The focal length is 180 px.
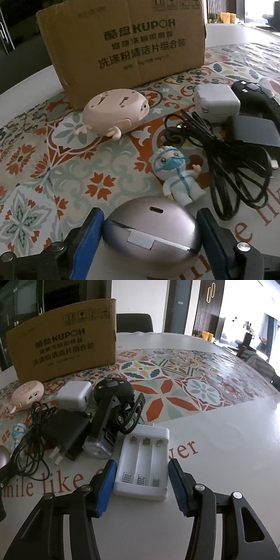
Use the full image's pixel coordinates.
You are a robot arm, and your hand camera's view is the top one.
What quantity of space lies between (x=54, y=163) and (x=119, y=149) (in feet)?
0.246

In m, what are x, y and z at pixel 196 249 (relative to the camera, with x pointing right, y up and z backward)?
(0.030, -0.058, -0.083)

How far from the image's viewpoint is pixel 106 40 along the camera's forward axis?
0.200 metres

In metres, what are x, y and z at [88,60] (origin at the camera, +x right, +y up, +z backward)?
(-0.063, 0.100, -0.206)

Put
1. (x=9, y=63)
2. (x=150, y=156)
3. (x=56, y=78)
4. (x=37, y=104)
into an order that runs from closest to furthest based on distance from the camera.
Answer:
(x=150, y=156) < (x=37, y=104) < (x=56, y=78) < (x=9, y=63)

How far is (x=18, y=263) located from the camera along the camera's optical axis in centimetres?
5.5

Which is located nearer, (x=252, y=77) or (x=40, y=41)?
(x=252, y=77)

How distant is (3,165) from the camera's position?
0.672 feet

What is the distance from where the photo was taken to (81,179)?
163 millimetres

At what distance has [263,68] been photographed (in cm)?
28.8

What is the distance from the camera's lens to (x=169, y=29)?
22.5 centimetres

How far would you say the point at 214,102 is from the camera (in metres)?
0.169

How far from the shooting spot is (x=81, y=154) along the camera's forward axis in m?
0.187

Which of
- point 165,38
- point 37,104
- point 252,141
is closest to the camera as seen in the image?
point 252,141

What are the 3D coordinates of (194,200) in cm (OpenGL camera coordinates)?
(3.8, -4.2, -11.9)

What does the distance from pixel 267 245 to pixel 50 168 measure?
0.698 ft

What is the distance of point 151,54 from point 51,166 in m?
0.193

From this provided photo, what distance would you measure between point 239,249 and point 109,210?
10.2cm

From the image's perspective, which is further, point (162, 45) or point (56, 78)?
point (56, 78)

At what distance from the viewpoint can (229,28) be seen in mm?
596

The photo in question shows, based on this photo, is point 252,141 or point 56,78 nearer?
point 252,141

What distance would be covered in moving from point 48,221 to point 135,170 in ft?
0.301

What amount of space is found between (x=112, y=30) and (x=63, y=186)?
18.6 centimetres
